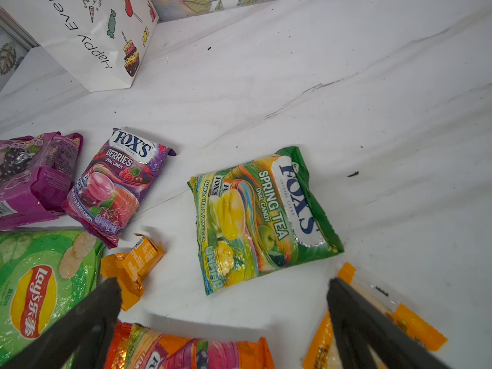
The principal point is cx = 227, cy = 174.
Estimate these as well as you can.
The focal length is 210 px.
> Could you work out the 3D offset from the gripper's fingertips to the purple grape pack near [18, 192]? Three numbers please, in millimeters, along the camera axes: x right, y down, z forward.
[-285, -19, 206]
